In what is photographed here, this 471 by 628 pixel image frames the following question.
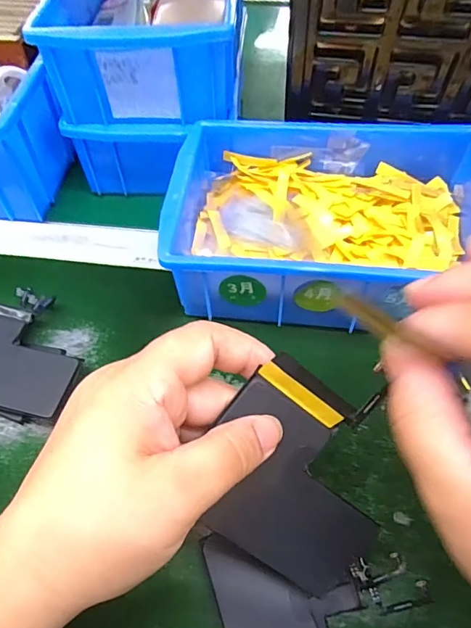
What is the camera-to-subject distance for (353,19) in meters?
0.288

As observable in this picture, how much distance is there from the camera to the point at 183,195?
29.5 cm

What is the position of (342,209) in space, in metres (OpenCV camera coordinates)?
(0.070, -0.067, 0.312)

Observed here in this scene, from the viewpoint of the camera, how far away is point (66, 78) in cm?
32.8

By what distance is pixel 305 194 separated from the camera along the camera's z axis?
32.0 cm

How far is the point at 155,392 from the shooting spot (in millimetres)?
141

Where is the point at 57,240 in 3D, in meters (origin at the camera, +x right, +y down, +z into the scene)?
(-0.140, -0.056, 0.358)

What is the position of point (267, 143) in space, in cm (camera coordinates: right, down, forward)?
(2.2, -11.9, 34.4)

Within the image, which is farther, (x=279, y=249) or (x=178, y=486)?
(x=279, y=249)

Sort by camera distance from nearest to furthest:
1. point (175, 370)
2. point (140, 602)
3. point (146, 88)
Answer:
point (175, 370), point (140, 602), point (146, 88)

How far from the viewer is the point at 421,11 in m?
0.278

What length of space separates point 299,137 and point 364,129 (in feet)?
0.145

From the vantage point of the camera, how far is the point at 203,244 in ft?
1.042

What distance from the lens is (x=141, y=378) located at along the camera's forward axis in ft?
0.466

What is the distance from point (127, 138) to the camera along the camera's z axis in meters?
0.360

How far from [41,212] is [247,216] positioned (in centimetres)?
18.0

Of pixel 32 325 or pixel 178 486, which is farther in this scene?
pixel 32 325

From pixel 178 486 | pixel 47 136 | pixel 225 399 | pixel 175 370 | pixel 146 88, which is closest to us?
pixel 178 486

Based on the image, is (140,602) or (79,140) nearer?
(140,602)

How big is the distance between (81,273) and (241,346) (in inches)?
8.69

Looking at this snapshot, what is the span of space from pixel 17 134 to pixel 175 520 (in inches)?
12.28

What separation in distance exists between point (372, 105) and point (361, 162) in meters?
0.034

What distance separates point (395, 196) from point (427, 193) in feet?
0.072
